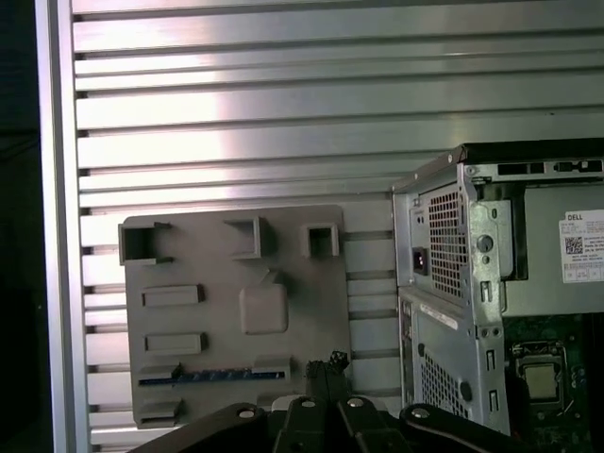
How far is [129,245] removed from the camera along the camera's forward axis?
342 millimetres

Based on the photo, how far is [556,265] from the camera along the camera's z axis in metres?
0.22

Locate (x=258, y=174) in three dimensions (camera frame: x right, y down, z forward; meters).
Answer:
(-0.043, -0.058, 0.378)

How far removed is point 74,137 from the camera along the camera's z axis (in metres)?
0.38

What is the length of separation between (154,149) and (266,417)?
334 mm

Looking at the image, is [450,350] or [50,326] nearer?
[450,350]

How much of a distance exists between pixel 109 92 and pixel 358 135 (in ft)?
0.85

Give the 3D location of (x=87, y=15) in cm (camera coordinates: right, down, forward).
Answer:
(-22.1, -22.4, 38.3)

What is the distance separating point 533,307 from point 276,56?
1.047 ft

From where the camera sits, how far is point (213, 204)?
1.239 feet

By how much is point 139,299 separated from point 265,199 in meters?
0.16

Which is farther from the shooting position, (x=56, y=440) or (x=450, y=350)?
(x=56, y=440)

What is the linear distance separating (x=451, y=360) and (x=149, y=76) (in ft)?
1.23

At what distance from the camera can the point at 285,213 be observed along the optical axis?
0.37 m

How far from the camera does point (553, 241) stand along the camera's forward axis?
0.721 ft

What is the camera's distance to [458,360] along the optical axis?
0.755 ft

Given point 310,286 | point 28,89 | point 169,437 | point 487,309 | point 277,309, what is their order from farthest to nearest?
point 28,89, point 310,286, point 277,309, point 487,309, point 169,437

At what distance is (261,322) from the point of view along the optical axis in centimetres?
23.0

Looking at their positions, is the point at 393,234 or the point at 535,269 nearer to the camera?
the point at 535,269

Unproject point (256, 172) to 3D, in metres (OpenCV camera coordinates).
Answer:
(-0.045, -0.060, 0.378)

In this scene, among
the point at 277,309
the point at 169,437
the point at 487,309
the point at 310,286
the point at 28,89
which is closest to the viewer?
the point at 169,437

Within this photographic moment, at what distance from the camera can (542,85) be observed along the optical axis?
380mm

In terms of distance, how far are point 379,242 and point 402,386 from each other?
143 mm
